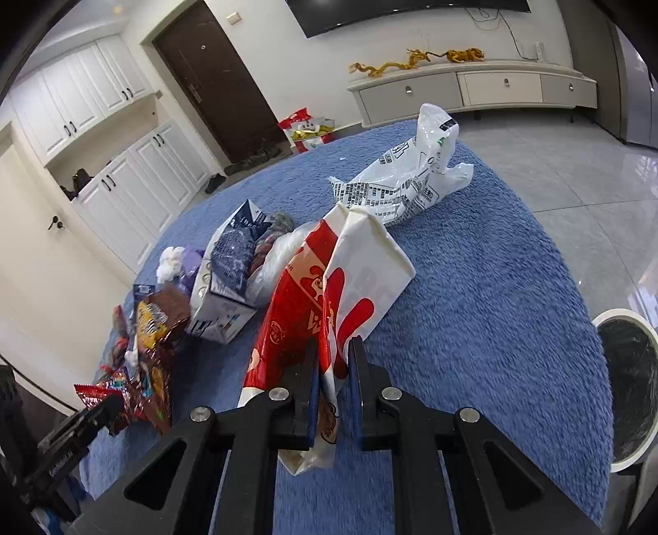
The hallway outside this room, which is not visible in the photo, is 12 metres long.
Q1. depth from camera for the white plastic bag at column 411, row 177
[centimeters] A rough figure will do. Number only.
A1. 16

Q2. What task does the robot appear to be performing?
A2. Clearing litter from a table

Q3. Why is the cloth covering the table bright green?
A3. The cloth covering the table is blue, not bright green.

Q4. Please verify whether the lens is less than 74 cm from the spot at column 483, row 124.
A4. No.

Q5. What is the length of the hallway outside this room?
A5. 12 metres

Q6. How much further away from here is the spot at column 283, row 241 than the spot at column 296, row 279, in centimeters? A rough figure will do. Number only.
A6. 6

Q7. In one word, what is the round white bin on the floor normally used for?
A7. Trash

